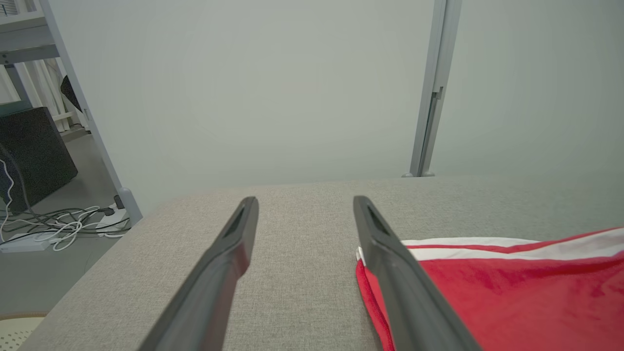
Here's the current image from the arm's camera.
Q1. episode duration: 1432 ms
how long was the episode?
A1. the episode lasted 1432 ms.

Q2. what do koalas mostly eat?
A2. koalas mostly eat eucalyptus leaves.

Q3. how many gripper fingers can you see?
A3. two

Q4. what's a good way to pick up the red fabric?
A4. pinch a fold and lift gently

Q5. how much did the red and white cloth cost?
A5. can't tell from the photo

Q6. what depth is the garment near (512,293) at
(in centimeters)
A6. 20.6

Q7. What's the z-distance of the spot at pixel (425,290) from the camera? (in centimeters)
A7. 6.3

